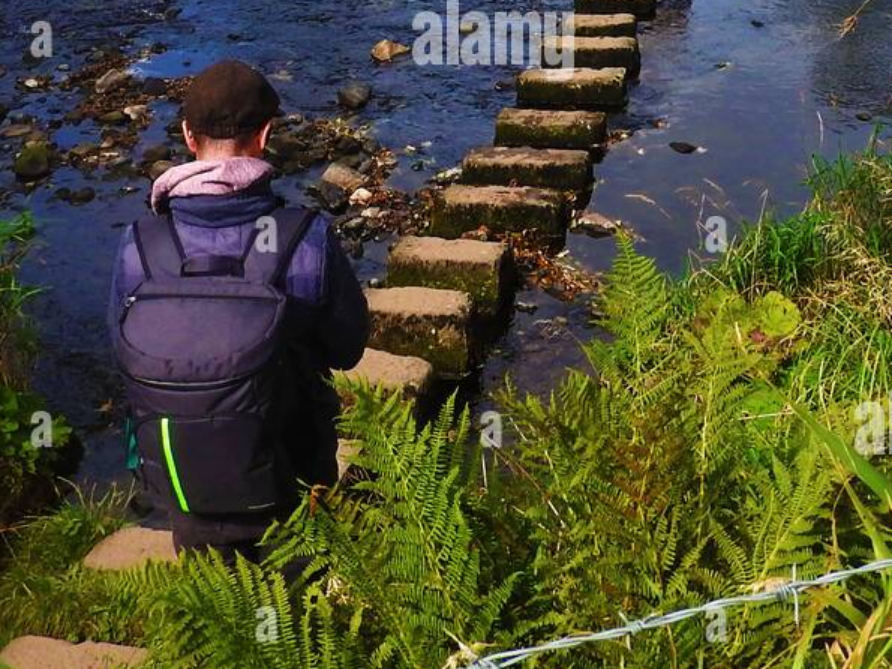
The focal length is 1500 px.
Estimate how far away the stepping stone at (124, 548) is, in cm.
532.4
